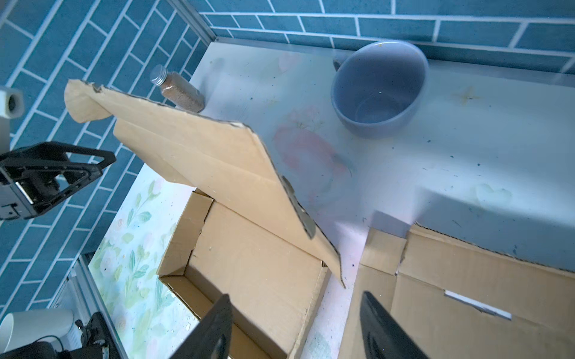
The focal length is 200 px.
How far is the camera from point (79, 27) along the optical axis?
44.8cm

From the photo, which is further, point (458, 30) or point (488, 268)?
point (458, 30)

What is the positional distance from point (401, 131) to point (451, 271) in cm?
18.9

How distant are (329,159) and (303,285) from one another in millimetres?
194

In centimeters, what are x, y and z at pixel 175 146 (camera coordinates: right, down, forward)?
(-12.0, -3.9, 20.7)

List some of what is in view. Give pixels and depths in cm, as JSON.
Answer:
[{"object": "grey mug", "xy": [378, 90], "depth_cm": 32.4}]

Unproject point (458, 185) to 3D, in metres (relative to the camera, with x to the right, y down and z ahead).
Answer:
(0.216, -0.004, 0.264)

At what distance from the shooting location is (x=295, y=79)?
42.9 cm

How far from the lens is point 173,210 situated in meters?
0.482

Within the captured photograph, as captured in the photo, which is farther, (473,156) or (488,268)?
(473,156)

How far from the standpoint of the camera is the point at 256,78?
0.481m

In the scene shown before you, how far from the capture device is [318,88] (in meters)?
0.397

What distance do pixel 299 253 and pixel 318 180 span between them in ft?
0.386

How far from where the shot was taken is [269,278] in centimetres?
33.6

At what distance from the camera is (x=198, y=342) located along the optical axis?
0.066 metres

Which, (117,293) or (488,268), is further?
(117,293)

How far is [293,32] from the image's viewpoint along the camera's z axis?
457 millimetres

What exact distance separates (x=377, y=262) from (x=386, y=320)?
0.214 m
